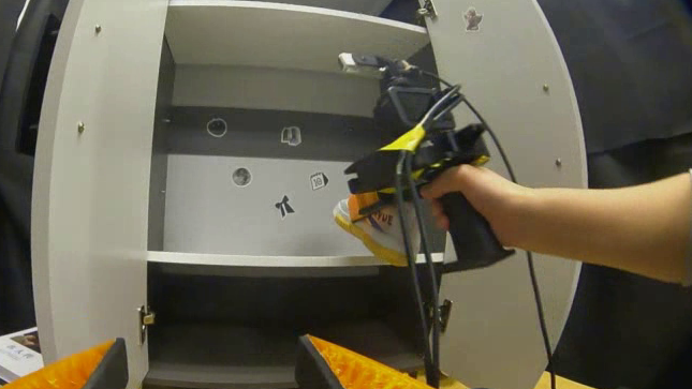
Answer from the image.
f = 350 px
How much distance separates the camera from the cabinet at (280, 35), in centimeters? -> 55.6
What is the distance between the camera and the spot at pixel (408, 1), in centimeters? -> 60.6
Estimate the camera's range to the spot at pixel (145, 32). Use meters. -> 0.322
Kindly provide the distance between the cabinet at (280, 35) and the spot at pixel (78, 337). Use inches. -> 23.5
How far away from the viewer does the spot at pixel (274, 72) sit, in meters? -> 0.687
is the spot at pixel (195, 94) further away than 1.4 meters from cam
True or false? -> false
